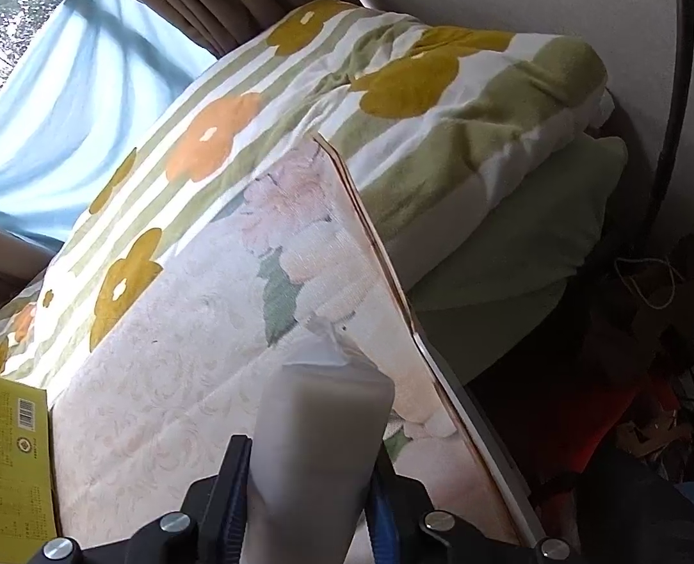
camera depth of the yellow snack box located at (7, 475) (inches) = 10.1
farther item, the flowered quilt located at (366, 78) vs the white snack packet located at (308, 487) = flowered quilt
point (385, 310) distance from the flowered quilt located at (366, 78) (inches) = 19.6
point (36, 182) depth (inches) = 46.5
